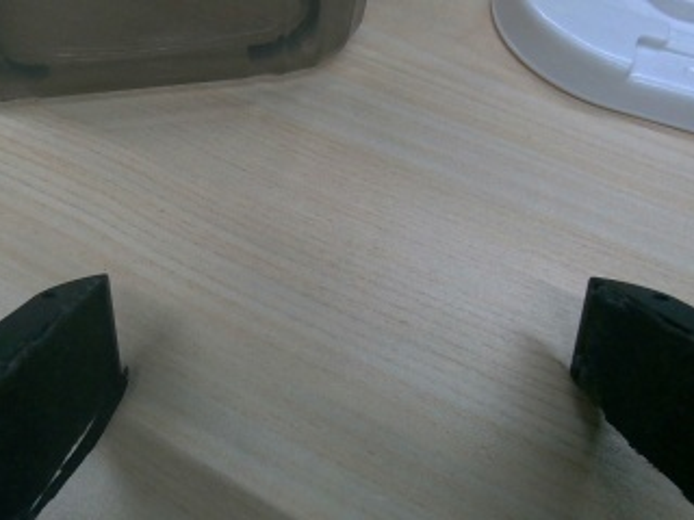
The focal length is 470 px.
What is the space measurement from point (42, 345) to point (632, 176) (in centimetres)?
13.7

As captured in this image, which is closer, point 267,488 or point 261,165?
point 267,488

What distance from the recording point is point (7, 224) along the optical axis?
0.11m

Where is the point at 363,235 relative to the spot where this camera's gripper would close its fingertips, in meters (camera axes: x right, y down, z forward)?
(0.006, -0.012, 0.001)

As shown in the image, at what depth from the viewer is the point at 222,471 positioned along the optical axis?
8.8cm

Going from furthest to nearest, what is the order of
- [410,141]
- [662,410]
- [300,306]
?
[410,141] > [300,306] > [662,410]

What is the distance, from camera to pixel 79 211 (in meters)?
0.11

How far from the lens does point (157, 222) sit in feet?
0.36

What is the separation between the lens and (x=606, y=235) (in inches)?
4.68

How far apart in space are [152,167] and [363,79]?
0.212 ft

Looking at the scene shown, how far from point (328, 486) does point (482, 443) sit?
0.102ft

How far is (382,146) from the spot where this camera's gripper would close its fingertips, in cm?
4.1

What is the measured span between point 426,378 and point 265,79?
3.69 inches

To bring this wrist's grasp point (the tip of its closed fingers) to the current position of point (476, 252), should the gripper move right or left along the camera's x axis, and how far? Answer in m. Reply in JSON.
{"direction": "right", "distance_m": 0.032}

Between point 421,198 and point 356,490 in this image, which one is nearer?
point 356,490

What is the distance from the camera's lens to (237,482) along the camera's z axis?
0.09 m

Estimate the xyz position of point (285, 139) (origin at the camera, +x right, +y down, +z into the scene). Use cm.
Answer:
(-1.7, -3.2, 12.5)

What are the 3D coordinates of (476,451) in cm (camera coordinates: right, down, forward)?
(2.5, 3.7, 9.3)

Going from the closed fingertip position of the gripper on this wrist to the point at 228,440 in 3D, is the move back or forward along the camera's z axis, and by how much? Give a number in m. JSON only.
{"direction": "back", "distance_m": 0.023}

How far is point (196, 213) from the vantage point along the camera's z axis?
0.369 feet

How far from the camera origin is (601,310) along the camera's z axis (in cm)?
8.2

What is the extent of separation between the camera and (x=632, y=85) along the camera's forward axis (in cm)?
13.9

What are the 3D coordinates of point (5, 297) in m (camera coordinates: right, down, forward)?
(-0.077, 0.009, 0.099)

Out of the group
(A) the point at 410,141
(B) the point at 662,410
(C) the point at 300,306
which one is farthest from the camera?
(A) the point at 410,141

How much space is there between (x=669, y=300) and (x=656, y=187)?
6.3 cm

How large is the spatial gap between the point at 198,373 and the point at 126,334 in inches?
0.73

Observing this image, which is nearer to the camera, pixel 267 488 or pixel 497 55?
pixel 267 488
